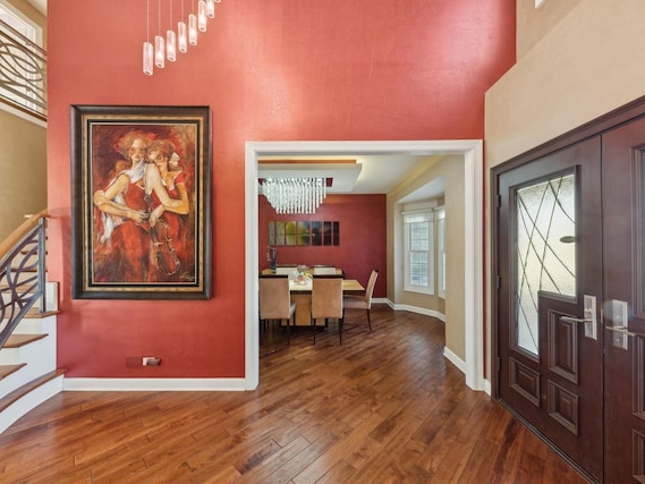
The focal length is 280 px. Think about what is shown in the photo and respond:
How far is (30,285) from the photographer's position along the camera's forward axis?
273 cm

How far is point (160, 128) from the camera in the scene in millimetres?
2539

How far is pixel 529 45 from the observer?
2483 mm

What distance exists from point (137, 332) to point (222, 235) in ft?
3.91

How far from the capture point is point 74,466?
1.67m

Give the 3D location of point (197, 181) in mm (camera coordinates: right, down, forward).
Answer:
(-1142, -548, 2541)

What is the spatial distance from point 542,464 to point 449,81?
2.99 meters

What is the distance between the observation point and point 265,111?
2613 millimetres

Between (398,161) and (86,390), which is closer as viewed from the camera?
(86,390)

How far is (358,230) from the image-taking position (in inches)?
274

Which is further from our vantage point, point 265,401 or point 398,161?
point 398,161

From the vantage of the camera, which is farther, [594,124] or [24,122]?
[24,122]

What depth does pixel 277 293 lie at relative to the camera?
12.6 ft

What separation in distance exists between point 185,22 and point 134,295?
2.55m

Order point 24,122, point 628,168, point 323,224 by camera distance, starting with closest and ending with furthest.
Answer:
point 628,168 → point 24,122 → point 323,224

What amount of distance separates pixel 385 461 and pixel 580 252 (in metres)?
1.74

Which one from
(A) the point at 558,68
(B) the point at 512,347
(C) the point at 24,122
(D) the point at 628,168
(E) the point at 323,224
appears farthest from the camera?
(E) the point at 323,224

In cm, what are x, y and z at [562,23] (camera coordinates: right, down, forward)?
(152, -139, 184)

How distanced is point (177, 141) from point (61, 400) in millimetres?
2468

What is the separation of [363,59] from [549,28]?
1460 millimetres

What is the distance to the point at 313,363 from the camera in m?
3.24

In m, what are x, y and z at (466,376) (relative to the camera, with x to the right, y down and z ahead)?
(1.39, 1.31, 2.78)

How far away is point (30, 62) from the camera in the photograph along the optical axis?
3.86 meters
